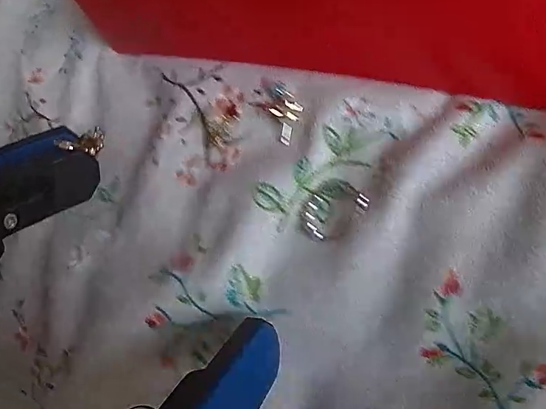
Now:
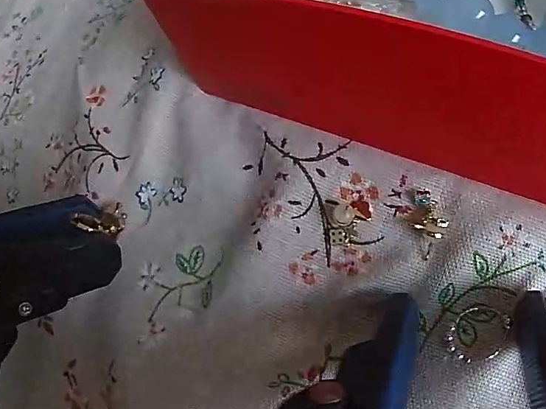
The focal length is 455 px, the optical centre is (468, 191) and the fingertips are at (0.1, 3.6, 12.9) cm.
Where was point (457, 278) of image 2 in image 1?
[312, 155]
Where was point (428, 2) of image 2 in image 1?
out of view
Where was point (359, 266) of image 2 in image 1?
[230, 161]
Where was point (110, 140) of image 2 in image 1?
[46, 108]
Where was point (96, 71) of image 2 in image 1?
[34, 57]
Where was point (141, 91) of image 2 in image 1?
[69, 63]
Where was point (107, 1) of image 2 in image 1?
[43, 2]
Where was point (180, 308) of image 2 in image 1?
[100, 231]
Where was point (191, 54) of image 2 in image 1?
[100, 19]
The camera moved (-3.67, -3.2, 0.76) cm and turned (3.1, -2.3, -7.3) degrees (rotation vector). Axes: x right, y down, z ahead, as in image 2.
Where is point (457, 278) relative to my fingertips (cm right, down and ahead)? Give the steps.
Same point in image 1: (312, 155)
Lens distortion: small
Corrected for the turn = (312, 155) rotated by (-3.1, 2.3, 7.3) degrees = (337, 162)
Shift in x = 337 - 457 = -120 px
Pixels from centre = 337 - 468 = -131 px
Depth = (focal length * move right - pixels from centre * move ahead) / shift = (455 * (-3.67) - (-131) * 0.76) / (-120) = (-1669.85 - (-99.56)) / (-120) = -1570.29 / (-120) = 13.1 cm
Right of the camera = (x - centre x) * depth / focal length = (457 - 468) * 13.1 / 455 = -0.3 cm
Down from the camera = (y - centre y) * depth / focal length = (278 - 191) * 13.1 / 455 = 2.5 cm
From the fingertips = (right, down, depth) - fingertips = (-0.3, 2.5, 13.1) - (0.1, 3.6, 12.9) = (-0.4, -1.1, 0.2) cm
Between the fingers? maybe
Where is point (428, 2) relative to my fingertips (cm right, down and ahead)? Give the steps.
Same point in image 1: out of view, so can't triangulate
Depth ≈ 10.9 cm
Right of the camera ≈ -1.0 cm
Down from the camera ≈ -4.8 cm
From the fingertips = (right, down, depth) - fingertips = (-1.0, -4.8, 10.9) - (0.1, 3.6, 12.9) = (-1.1, -8.4, -2.0) cm
Between the fingers? no
